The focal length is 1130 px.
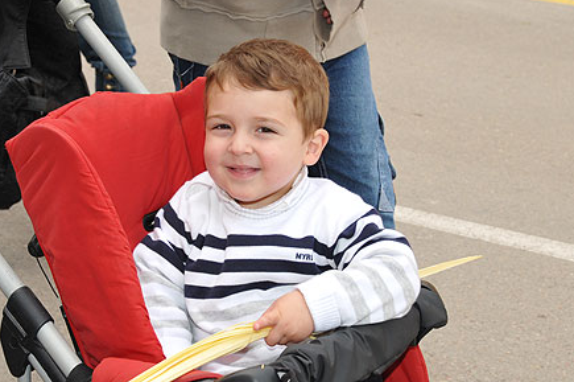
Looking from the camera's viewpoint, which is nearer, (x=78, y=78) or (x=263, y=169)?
(x=263, y=169)

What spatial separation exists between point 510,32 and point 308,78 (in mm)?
5933

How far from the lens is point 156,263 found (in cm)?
253

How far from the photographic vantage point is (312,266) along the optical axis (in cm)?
247

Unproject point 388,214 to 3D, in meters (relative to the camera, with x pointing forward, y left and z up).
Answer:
(3.34, -0.30, -0.07)

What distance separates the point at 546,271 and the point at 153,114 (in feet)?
7.59

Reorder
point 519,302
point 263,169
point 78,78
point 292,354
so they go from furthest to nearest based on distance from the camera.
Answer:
1. point 519,302
2. point 78,78
3. point 263,169
4. point 292,354

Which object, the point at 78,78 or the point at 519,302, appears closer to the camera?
the point at 78,78

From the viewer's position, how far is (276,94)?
2.41 m

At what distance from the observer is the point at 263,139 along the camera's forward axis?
2.42m

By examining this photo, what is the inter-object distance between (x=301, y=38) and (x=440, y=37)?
499 centimetres

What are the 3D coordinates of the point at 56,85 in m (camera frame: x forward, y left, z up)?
(3.33, 0.69, 0.31)

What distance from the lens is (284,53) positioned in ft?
8.07

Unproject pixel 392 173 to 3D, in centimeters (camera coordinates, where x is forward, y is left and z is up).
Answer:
(354, -33, 5)

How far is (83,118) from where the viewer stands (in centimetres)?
245

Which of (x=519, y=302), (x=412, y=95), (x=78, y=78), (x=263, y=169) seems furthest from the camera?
(x=412, y=95)

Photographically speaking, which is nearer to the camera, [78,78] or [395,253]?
[395,253]

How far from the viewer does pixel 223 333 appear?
212 cm

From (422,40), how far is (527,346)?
168 inches

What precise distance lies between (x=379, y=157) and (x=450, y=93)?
11.5ft

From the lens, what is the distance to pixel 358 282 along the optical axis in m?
2.23

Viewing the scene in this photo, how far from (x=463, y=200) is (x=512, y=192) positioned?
0.25 metres

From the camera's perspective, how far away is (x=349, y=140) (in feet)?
10.5
